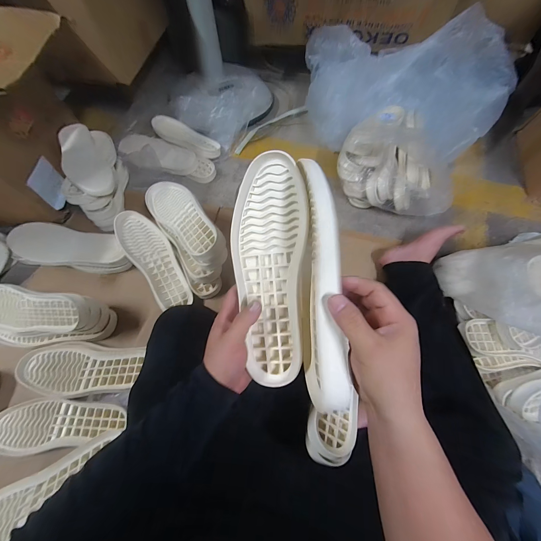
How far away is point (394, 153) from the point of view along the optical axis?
27.67 inches

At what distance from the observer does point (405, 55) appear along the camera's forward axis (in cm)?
75.0

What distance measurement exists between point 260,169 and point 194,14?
0.724 meters

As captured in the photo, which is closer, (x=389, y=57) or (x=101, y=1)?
(x=101, y=1)

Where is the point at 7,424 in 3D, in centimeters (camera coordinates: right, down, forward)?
(-49.6, 29.1, 47.2)

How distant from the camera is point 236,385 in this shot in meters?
0.294

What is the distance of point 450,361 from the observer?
16.71 inches

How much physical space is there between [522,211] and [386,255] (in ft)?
1.500

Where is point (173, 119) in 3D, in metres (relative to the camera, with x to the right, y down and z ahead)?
(-0.321, -0.503, 0.830)

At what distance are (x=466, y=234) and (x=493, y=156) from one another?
0.347 metres

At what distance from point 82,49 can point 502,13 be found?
47.79 inches

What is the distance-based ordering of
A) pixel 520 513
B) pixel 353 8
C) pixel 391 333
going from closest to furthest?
pixel 391 333 → pixel 520 513 → pixel 353 8

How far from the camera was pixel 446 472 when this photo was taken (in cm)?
21.8

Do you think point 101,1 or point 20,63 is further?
point 101,1

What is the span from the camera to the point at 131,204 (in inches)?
27.72

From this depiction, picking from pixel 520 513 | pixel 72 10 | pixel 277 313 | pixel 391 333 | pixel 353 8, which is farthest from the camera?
pixel 353 8

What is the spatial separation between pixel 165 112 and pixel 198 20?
0.284 meters

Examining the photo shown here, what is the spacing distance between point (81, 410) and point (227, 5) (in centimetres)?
126.2

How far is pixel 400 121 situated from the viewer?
71.8 cm

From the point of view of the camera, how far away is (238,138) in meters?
0.804

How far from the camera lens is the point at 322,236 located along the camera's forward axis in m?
0.249

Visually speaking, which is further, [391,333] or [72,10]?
[72,10]

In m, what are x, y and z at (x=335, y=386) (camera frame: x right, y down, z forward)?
(0.063, 0.113, 0.242)
